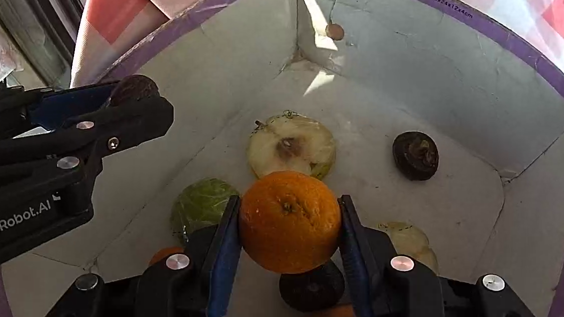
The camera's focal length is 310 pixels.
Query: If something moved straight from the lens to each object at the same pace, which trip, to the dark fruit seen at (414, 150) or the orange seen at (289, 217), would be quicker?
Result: the orange
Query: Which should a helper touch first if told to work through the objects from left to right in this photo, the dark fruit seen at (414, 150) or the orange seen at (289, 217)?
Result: the orange
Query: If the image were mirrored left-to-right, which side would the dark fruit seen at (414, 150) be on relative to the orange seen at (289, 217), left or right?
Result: left
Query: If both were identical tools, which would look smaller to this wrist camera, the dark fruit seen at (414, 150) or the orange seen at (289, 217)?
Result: the dark fruit
